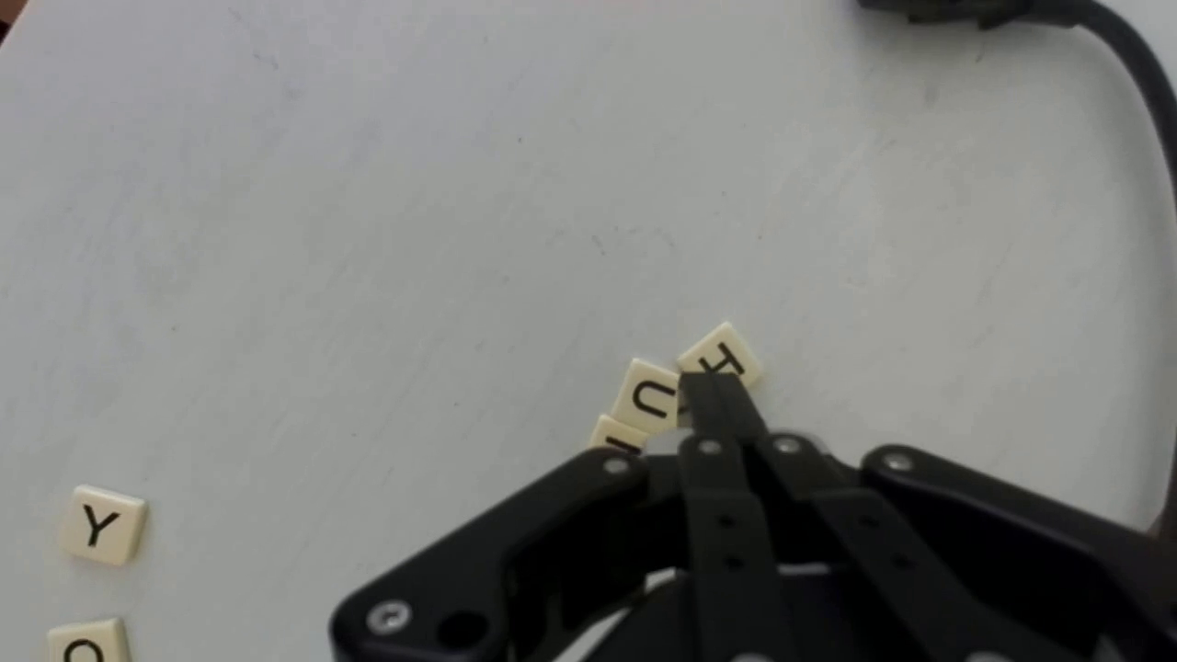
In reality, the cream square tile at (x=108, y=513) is 0.020m wide.
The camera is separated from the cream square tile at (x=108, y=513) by 0.187m.
